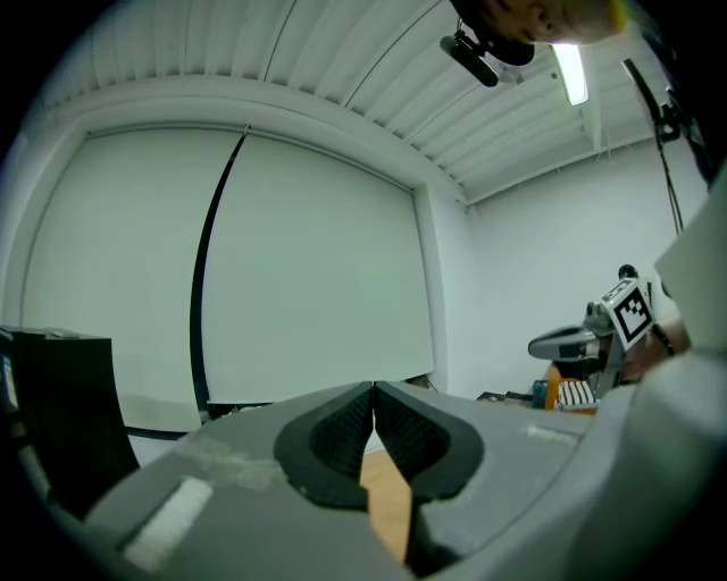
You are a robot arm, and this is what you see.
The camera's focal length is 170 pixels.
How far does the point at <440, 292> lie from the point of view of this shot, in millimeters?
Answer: About 1459 millimeters.
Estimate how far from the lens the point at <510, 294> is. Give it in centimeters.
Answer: Estimated at 168.9 centimeters.
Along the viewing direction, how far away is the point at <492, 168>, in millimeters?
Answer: About 1594 millimeters.
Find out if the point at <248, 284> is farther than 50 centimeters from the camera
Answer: Yes.
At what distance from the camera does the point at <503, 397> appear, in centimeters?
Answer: Roughly 151.1 centimeters.
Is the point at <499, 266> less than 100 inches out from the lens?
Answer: Yes.
